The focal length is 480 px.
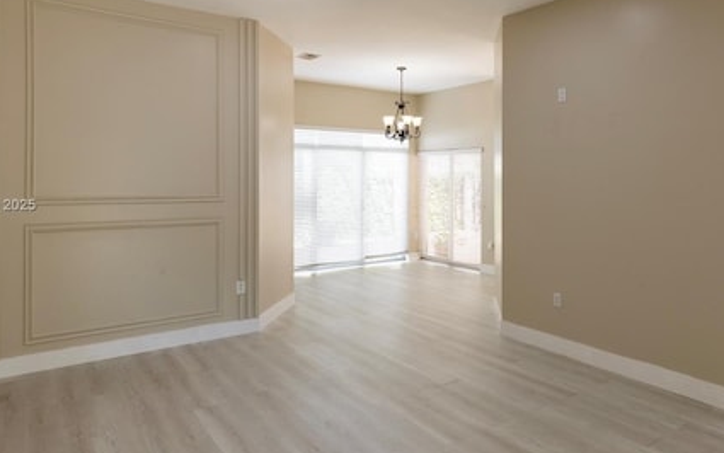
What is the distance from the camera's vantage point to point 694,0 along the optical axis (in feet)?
10.2

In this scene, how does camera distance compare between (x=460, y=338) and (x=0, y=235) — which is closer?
(x=0, y=235)

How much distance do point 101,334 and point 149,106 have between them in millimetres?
1936

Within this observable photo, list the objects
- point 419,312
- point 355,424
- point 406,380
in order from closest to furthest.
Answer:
point 355,424, point 406,380, point 419,312

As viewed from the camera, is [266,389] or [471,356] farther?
[471,356]

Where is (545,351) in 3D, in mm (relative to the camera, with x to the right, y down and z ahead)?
(1561, 1057, 4149)

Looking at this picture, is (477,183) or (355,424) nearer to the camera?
(355,424)

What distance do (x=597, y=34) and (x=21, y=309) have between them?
4863 millimetres

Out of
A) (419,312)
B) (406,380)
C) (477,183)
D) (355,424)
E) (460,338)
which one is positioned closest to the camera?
(355,424)

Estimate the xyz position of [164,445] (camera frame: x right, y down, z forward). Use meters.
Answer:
(-1.07, 1.18, 2.67)

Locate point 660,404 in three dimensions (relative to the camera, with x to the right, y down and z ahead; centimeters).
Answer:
(192, 114, 316)

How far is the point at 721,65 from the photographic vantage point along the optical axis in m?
3.03

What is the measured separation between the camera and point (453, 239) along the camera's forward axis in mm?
8209

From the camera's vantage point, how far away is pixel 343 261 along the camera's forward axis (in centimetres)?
804

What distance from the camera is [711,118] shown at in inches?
122

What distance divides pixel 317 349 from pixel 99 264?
1.93m

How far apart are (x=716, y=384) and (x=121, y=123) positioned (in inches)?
186

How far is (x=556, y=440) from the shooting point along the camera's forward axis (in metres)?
2.72

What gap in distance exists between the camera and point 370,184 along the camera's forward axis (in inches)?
324

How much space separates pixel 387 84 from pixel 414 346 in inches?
189

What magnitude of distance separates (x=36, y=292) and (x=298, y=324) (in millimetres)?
2259

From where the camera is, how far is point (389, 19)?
4.44 meters

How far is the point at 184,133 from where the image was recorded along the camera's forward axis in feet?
14.0
